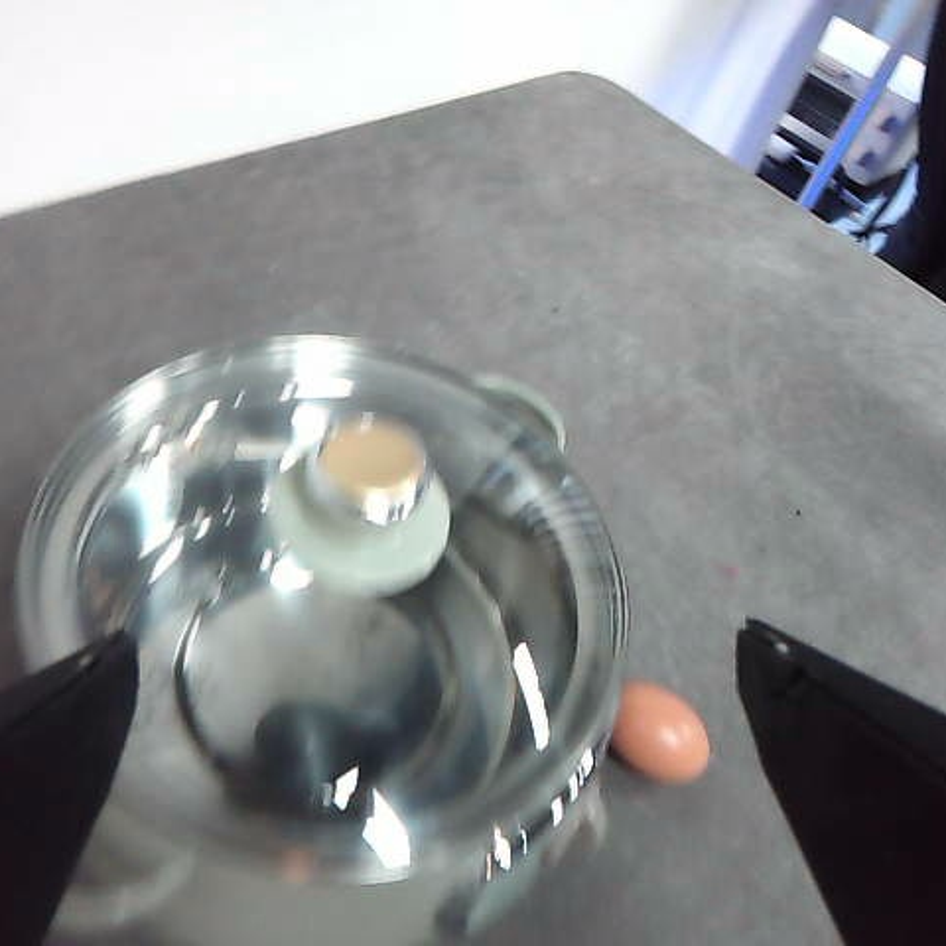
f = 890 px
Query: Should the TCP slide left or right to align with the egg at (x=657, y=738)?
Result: right
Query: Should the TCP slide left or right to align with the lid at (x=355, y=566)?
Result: left
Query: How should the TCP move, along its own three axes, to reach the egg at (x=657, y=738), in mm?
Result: 112 mm right, 215 mm down and 267 mm forward
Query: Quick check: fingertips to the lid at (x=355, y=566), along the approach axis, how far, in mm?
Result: 180 mm
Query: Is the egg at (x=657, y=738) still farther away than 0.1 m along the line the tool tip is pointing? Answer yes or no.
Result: yes
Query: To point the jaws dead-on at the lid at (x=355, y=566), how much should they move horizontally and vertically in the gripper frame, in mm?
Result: 30 mm left and 75 mm down
